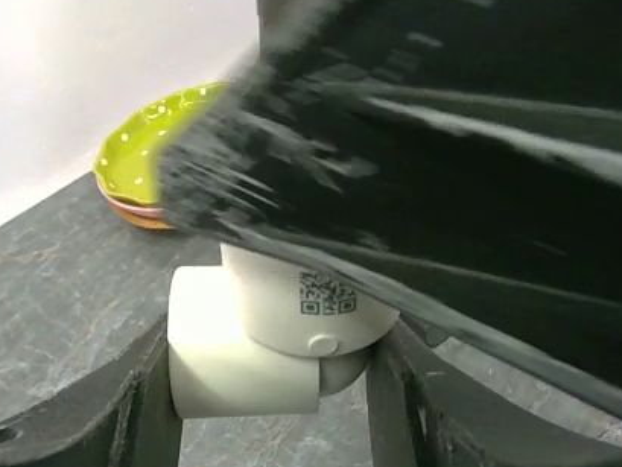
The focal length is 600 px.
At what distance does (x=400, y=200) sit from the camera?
7.4 cm

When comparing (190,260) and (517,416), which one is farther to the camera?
(190,260)

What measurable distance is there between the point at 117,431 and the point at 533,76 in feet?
0.242

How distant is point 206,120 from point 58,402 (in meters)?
0.051

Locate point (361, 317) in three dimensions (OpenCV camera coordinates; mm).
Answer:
(9, 15, 110)

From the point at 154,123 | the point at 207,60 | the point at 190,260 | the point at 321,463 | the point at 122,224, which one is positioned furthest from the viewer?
the point at 207,60

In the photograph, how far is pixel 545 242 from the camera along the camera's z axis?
6.6cm

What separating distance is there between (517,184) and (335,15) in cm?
2.7

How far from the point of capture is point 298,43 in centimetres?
7.0

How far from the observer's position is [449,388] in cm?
10.1

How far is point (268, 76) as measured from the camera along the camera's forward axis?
0.073 metres

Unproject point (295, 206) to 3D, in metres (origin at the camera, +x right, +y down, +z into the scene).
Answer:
(-0.002, -0.004, 0.081)

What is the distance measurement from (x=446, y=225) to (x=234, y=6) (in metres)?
0.723

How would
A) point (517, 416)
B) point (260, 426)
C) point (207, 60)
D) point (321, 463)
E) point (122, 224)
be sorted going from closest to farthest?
point (517, 416) → point (321, 463) → point (260, 426) → point (122, 224) → point (207, 60)

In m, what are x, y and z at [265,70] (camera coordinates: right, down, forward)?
(-0.006, -0.020, 0.073)

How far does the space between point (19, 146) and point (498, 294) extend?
0.676m

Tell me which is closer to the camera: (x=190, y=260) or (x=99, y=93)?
(x=190, y=260)

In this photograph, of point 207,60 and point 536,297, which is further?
point 207,60

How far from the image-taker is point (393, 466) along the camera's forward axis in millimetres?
111

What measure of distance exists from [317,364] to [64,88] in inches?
24.59

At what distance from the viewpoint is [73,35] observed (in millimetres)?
632

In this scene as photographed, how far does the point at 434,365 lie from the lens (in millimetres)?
110

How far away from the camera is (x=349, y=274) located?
81mm
